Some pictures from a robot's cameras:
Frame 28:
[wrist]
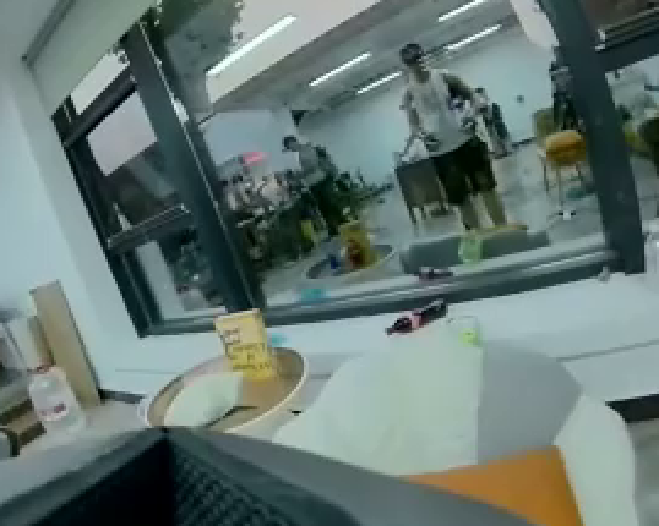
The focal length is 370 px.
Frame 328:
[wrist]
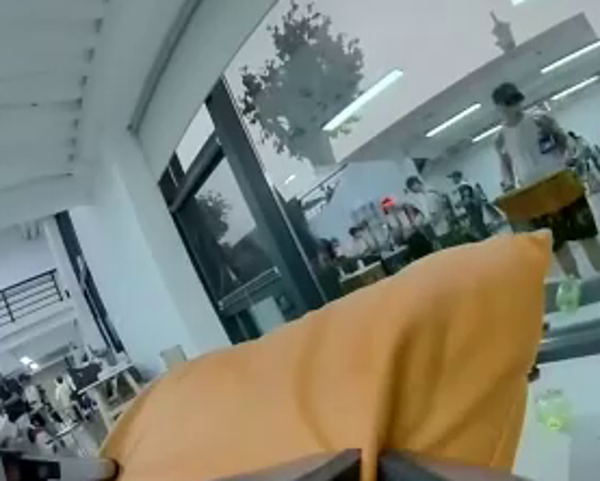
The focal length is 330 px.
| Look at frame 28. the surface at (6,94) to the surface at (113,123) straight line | 0.8 metres |
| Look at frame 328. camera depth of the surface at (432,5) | 1.0 metres |
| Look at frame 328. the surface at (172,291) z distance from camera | 2.1 metres |
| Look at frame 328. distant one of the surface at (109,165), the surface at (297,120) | The surface at (109,165) |
